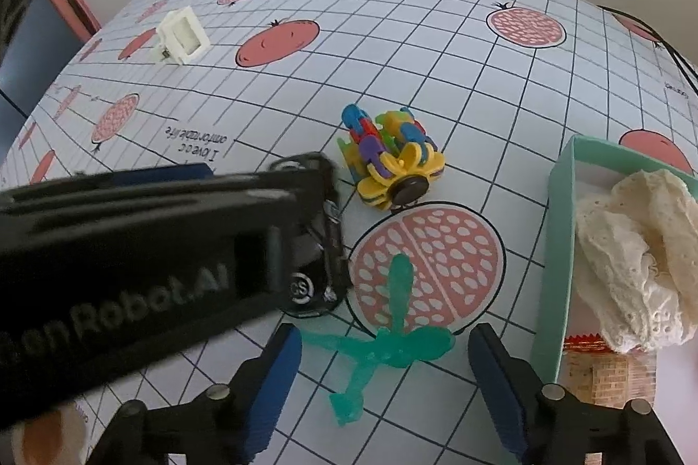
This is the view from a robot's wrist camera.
I'm curious how wide the multicoloured plastic block toy is. Reply in plain English.
Answer:
Something like 3.6 cm.
Need depth of the teal box from the camera. Reply in plain English.
Answer:
11.9 cm from the camera.
What depth would a depth sensor at the camera report for the multicoloured plastic block toy? Reply in plain English.
Answer:
The multicoloured plastic block toy sits about 11.5 cm away.
Determine the distance from the car seen at [313, 283] to the multicoloured plastic block toy seen at [388, 160]. Reply in plain English.
Answer:
Estimated: 5.3 cm.
